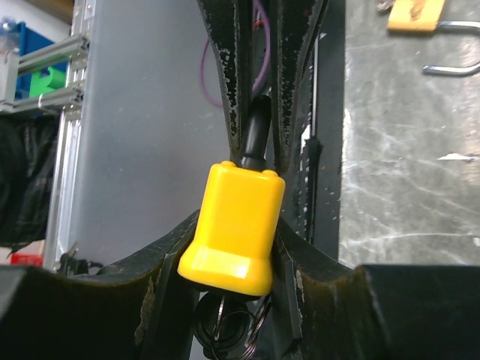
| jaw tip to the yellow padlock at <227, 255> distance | 6.5 centimeters. |
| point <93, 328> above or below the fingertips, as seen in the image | Below. |
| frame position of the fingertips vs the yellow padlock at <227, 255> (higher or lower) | Higher. |
